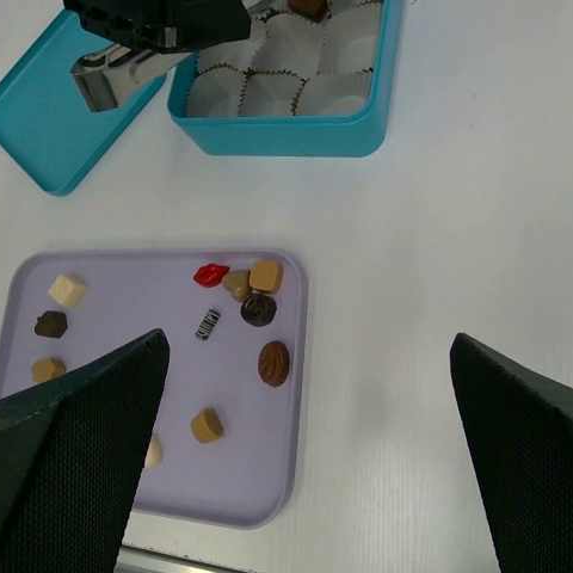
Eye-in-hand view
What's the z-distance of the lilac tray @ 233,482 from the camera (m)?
0.368 meters.
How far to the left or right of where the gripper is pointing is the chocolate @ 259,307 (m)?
Left 0.043 meters.
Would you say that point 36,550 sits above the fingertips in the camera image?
No.
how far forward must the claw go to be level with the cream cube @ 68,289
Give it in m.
0.194 meters.
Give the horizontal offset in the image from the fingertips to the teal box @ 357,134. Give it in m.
Right 0.035 meters.
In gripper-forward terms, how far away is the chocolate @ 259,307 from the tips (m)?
0.149 meters.
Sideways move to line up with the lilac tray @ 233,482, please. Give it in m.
Left 0.062 meters.
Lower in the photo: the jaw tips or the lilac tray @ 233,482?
The lilac tray @ 233,482.
